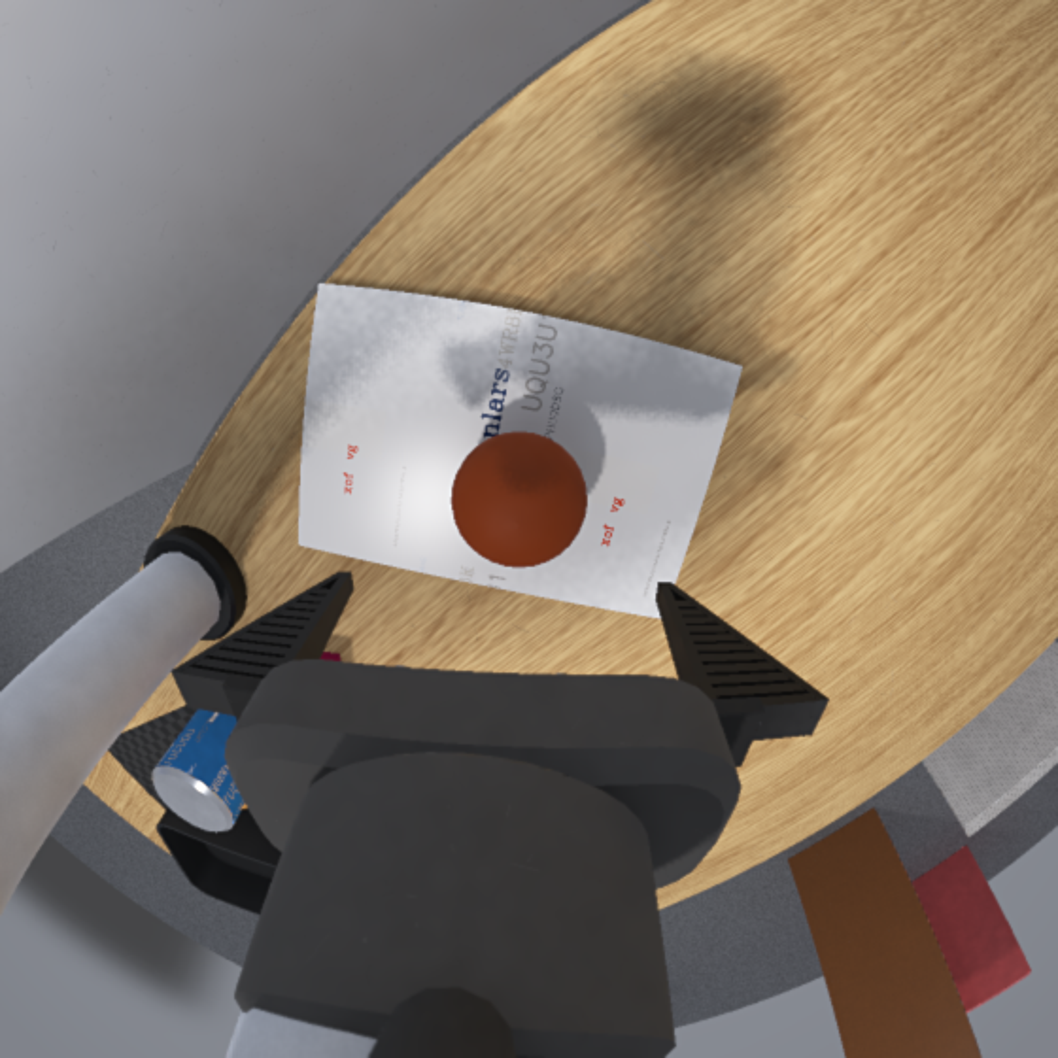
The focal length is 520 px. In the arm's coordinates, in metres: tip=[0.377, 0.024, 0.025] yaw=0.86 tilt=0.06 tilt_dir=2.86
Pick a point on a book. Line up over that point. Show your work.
Book: pixel (477, 384)
Spot straight below the gripper: (512, 530)
Offset right in the picture: about -0.024 m
Offset up in the picture: about 0.054 m
Picture right, in the arm's axes = (cos(yaw), sin(yaw)) = (cos(0.86), sin(0.86)) = (0.652, 0.758)
Picture up, in the arm's axes = (-sin(yaw), cos(yaw)) = (-0.758, 0.652)
Move = offset right * picture right + offset up * picture up = -0.024 * (0.652, 0.758) + 0.054 * (-0.758, 0.652) = (-0.057, 0.017) m
New position = tip + move = (0.377, 0.024) + (-0.057, 0.017) = (0.320, 0.041) m
Distance to move = sqrt((-0.057)^2 + 0.017^2) = 0.059 m
Lined up before the move (within 0.02 m)? 0.059 >= 0.02, so no
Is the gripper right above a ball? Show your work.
Ball: pixel (518, 499)
Spot straight below the gripper: (512, 530)
Offset right in the picture: about 0.002 m
Offset up in the picture: about 0.013 m
Picture right, in the arm's axes = (cos(yaw), sin(yaw)) = (cos(0.86), sin(0.86)) = (0.652, 0.758)
Picture up, in the arm's axes = (-sin(yaw), cos(yaw)) = (-0.758, 0.652)
Move = offset right * picture right + offset up * picture up = 0.002 * (0.652, 0.758) + 0.013 * (-0.758, 0.652) = (-0.009, 0.010) m
New position = tip + move = (0.377, 0.024) + (-0.009, 0.010) = (0.368, 0.034) m
Distance to move = sqrt((-0.009)^2 + 0.010^2) = 0.013 m
Lined up (within 0.02 m)? 0.013 < 0.02, so yes
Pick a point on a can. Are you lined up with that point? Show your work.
Can: pixel (201, 773)
Spot straight below the gripper: (512, 530)
Offset right in the picture: about -0.222 m
Offset up in the picture: about -0.191 m
Picture right, in the arm's axes = (cos(yaw), sin(yaw)) = (cos(0.86), sin(0.86)) = (0.652, 0.758)
Picture up, in the arm's axes = (-sin(yaw), cos(yaw)) = (-0.758, 0.652)
Move = offset right * picture right + offset up * picture up = -0.222 * (0.652, 0.758) + (-0.191) * (-0.758, 0.652) = (0.000, -0.293) m
New position = tip + move = (0.377, 0.024) + (0.000, -0.293) = (0.377, -0.269) m
Distance to move = sqrt(0.000^2 + (-0.293)^2) = 0.293 m
Lined up (within 0.02 m)? 0.293 >= 0.02, so no
